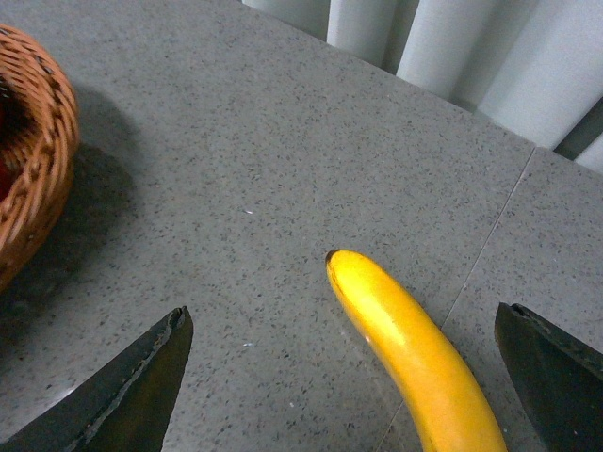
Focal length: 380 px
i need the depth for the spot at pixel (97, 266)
25.6 cm.
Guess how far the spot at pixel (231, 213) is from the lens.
27.8 cm.
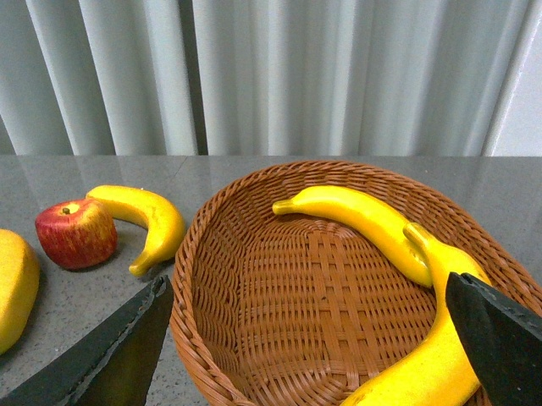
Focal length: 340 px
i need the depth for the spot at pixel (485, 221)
42.7 cm.
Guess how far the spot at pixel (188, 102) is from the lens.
58.9 cm.
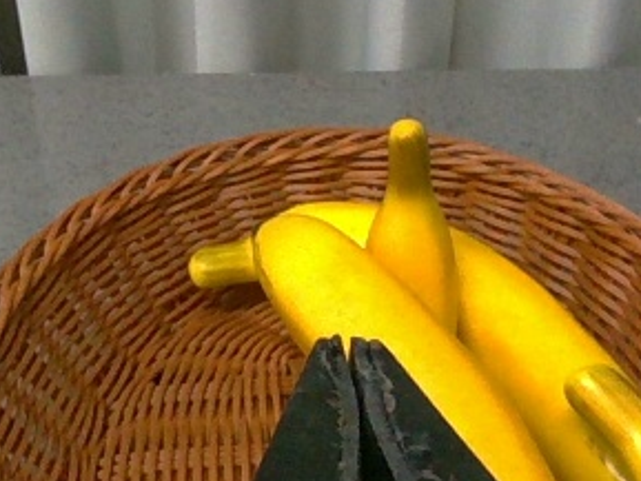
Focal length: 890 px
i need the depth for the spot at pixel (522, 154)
49.8 cm.
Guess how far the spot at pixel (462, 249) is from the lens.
33.9 cm.
